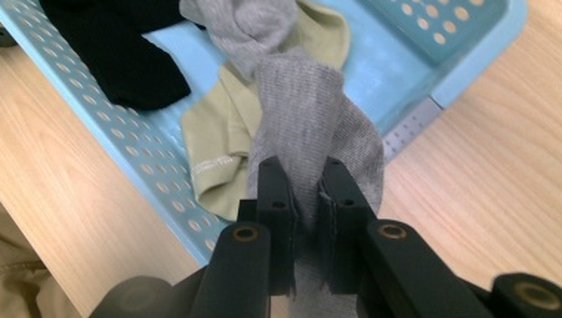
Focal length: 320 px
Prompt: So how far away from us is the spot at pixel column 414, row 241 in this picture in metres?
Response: 0.067 meters from the camera.

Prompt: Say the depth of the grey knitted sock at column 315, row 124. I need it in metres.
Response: Looks like 0.091 meters.

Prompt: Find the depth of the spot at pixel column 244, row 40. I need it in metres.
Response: 0.214 meters from the camera.

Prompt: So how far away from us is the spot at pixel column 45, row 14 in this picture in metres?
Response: 0.248 meters or so.

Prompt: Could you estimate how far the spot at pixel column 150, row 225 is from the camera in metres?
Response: Maybe 0.261 meters.

